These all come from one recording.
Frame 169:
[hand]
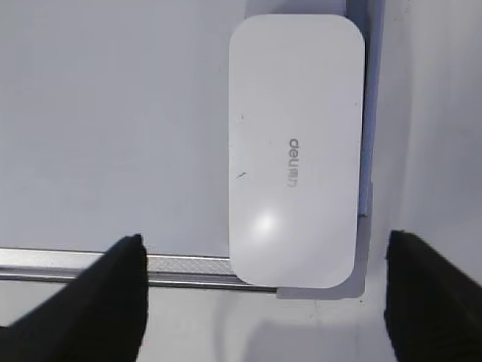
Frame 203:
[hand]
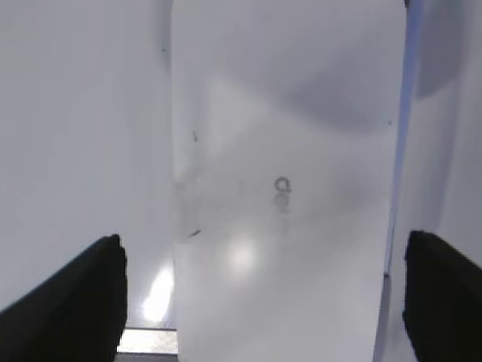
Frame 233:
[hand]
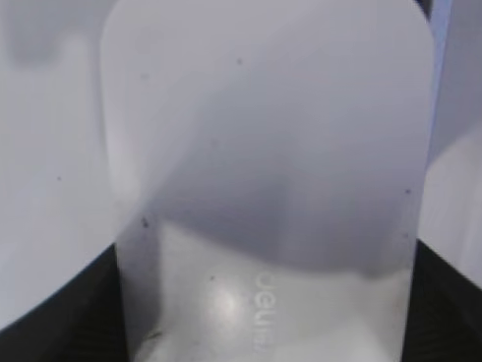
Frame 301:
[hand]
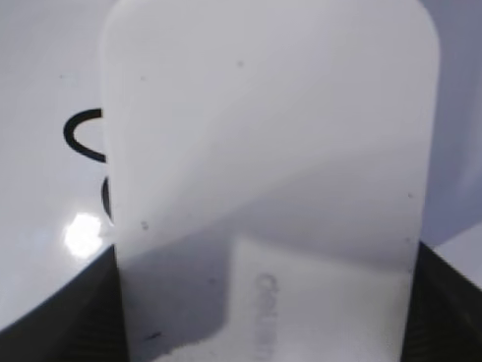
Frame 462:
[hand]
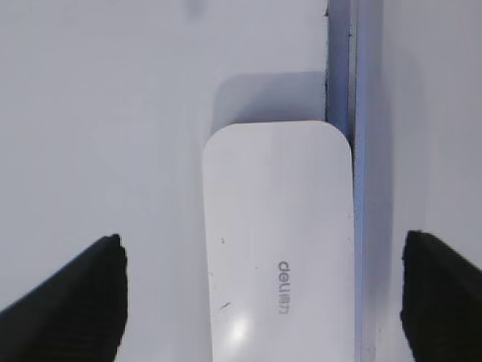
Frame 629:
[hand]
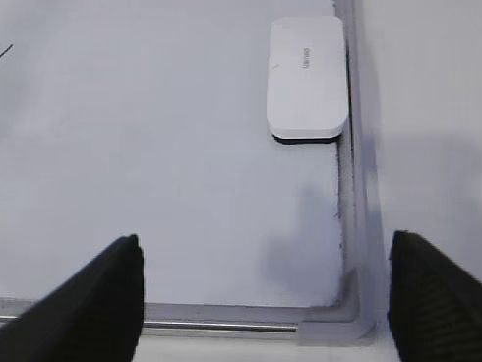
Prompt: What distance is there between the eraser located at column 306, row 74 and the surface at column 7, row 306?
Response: 26.2 centimetres

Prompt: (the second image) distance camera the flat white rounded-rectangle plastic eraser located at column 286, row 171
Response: 13.0 centimetres

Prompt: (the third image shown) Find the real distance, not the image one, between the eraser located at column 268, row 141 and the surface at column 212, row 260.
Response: 2.7 centimetres

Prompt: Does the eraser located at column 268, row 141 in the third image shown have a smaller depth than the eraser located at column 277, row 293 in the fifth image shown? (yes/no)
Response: yes

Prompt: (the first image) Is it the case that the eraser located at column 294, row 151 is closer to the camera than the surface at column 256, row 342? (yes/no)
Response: yes

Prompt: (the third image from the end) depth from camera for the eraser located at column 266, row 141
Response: 9.2 centimetres

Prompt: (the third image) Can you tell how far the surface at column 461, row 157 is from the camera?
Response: 13.5 centimetres

